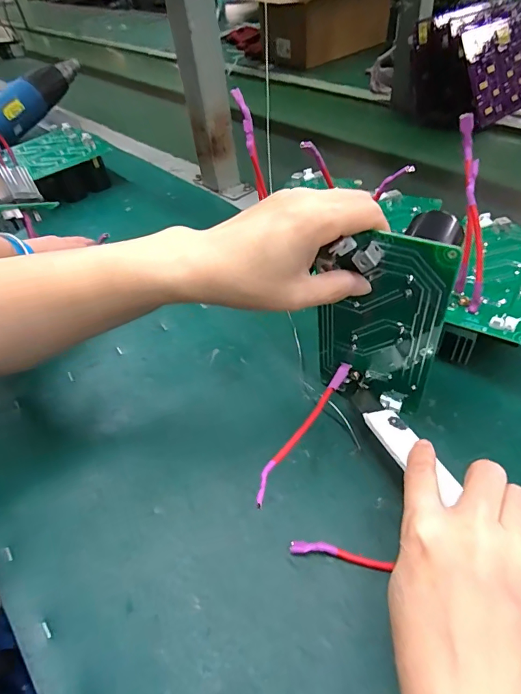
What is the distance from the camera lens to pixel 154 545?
279mm

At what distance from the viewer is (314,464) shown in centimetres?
30.2

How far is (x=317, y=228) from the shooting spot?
204mm

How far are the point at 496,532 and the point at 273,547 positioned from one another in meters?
0.138

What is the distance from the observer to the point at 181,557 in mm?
271

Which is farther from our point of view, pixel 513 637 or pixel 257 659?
pixel 257 659

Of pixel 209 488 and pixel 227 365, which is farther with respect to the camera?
pixel 227 365

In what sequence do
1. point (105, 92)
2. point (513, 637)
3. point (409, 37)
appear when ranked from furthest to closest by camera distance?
point (105, 92) > point (409, 37) > point (513, 637)

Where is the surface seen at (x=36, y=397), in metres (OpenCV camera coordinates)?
(-0.190, 0.042, 0.367)

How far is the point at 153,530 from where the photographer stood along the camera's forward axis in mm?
286

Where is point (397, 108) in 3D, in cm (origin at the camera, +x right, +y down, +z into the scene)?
(25.8, -44.9, 76.7)

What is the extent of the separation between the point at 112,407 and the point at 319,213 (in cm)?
24.4

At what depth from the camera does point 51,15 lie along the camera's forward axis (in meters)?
2.143

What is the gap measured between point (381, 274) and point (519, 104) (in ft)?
2.307

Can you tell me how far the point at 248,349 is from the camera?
1.243 ft

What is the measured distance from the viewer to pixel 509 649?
0.502 feet

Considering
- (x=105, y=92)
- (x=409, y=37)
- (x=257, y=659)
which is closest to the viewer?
(x=257, y=659)

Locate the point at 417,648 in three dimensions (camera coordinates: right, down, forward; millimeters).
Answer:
(61, 118, 165)

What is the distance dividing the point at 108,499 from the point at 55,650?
87 mm

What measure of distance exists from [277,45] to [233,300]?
1.051 metres

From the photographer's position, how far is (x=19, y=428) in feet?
1.151

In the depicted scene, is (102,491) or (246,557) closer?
(246,557)

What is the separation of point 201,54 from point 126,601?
528 mm
